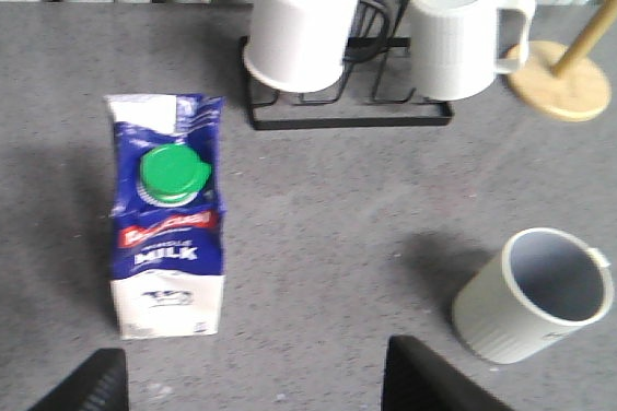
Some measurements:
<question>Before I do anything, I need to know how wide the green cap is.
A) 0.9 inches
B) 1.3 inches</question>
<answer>B) 1.3 inches</answer>
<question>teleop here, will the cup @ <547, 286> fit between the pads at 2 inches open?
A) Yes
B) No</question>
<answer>B) No</answer>
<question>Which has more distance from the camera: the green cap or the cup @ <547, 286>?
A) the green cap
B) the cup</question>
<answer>B) the cup</answer>
